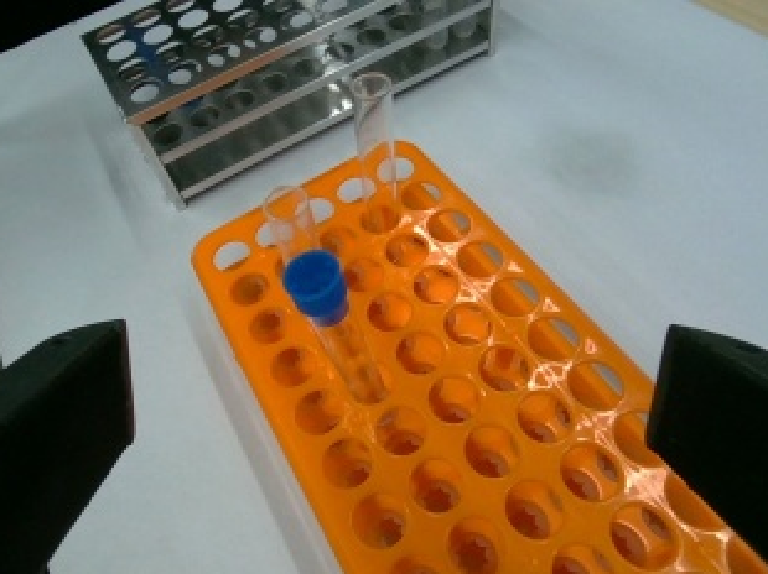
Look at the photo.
* **distance camera to the orange rack located at (486,483):** 17.9 centimetres
* **the blue cap located at (313,280) physical width:** 1.5 centimetres
* **the blue cap located at (313,280) observed depth:** 14.5 centimetres
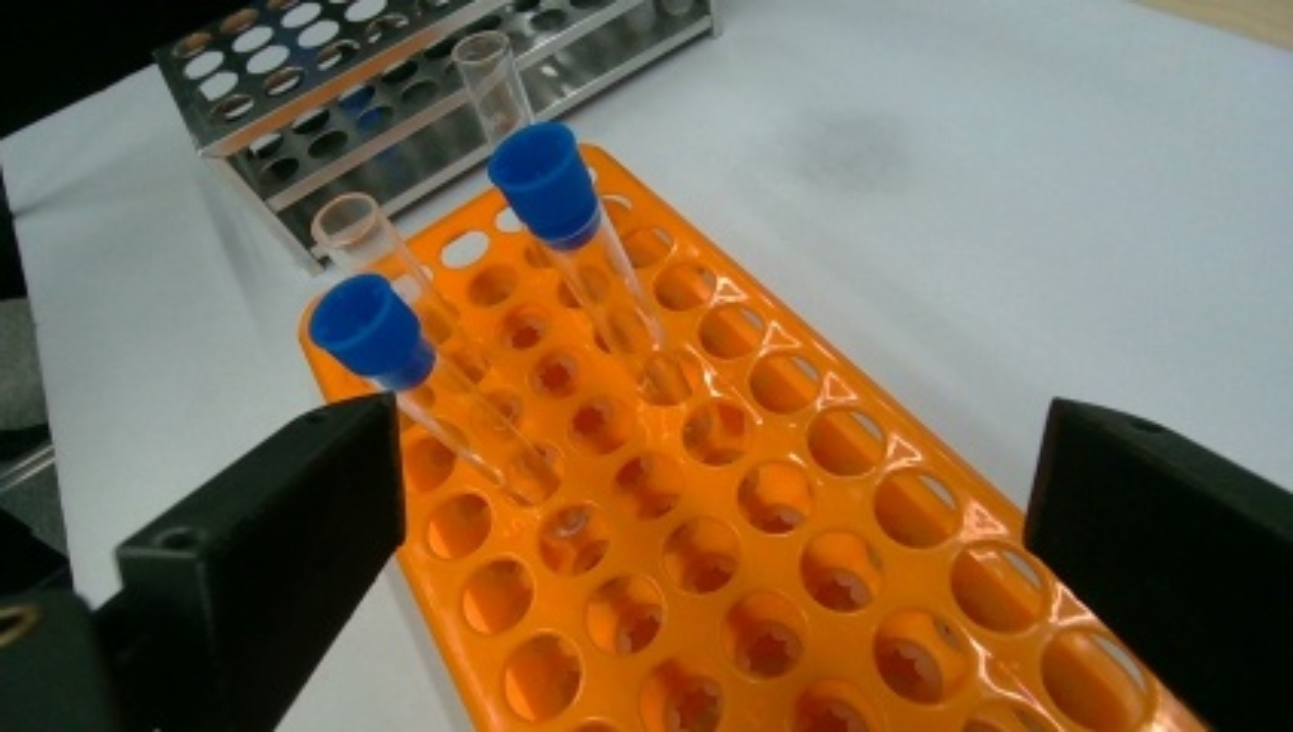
* **distance camera to the blue cap located at (364,327):** 11.6 centimetres
* **the orange rack located at (797,587) observed depth:** 14.7 centimetres
